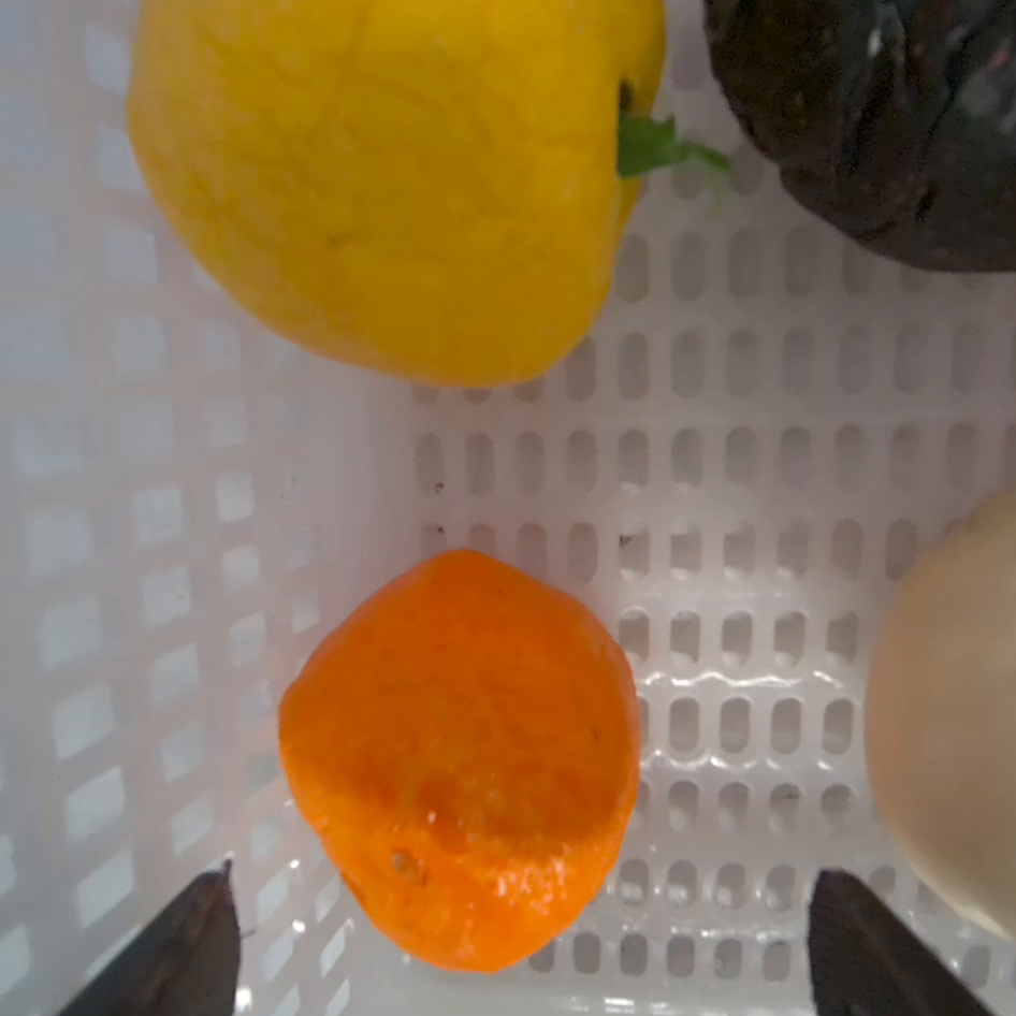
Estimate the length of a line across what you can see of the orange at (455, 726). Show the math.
Actual size: about 5.4 cm
Edges: (367, 600), (583, 910)
Size in pixels = sqrt((583 - 367)^2 + (910 - 600)^2) = 378 px
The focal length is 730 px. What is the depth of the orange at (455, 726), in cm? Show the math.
Depth = focal length * actual size / size in pixels = 730 * 5.4 / 378 = 10.4 cm
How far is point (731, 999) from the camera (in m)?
0.154
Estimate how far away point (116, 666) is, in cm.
9.3
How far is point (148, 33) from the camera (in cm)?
7.4
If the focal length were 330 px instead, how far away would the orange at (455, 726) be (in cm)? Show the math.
Depth = focal length * actual size / size in pixels = 330 * 5.4 / 378 = 4.7 cm
